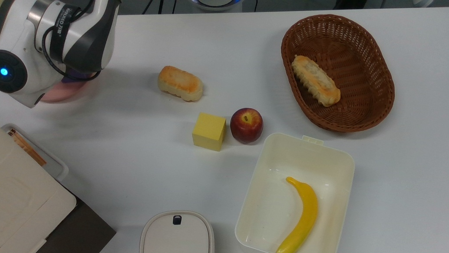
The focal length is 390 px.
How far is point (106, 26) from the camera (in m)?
0.666
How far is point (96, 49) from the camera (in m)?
0.660
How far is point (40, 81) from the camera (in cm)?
66.7
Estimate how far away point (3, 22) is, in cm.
63.3
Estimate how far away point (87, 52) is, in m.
0.655
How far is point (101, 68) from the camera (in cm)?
69.9
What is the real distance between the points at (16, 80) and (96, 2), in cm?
18.4
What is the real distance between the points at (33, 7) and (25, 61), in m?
0.089
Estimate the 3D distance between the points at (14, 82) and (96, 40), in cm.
14.7
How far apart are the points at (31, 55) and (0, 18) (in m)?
0.077
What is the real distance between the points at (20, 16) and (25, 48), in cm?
5.1
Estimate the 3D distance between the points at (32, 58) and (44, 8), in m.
0.084
